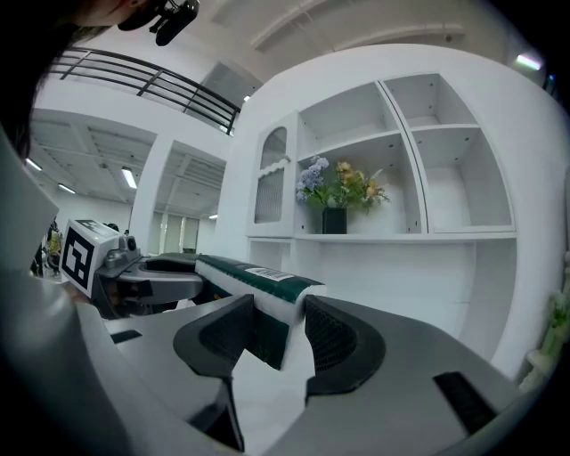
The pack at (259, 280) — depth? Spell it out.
One hundred eleven millimetres
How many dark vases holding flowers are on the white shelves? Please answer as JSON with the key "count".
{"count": 1}
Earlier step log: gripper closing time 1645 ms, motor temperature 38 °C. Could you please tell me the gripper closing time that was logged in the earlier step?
The logged gripper closing time was 1645 ms.
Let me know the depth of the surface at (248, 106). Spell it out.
One thousand seven hundred one millimetres
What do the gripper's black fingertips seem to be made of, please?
They seem to be made of rubber or a soft plastic.
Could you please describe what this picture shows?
A gripper with black ridged fingers holds a dark green and white object in front of a white shelving unit with a vase of flowers, in a bright room with a railed upper level.
